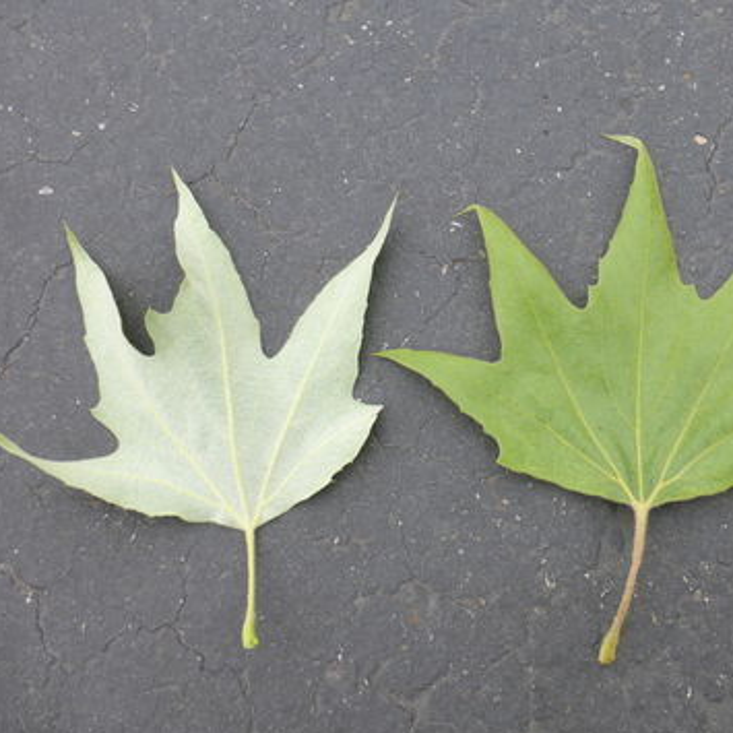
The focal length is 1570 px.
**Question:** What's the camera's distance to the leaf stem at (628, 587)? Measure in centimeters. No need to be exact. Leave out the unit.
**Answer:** 58

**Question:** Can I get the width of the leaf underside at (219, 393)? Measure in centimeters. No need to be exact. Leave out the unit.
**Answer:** 14

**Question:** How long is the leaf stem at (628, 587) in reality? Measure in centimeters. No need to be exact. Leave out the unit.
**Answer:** 6

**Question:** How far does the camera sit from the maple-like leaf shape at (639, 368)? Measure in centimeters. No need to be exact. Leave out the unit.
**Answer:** 58

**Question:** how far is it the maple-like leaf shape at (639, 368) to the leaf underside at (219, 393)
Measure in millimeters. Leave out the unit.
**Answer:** 154

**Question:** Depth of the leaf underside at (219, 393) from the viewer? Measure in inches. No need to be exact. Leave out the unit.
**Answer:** 23

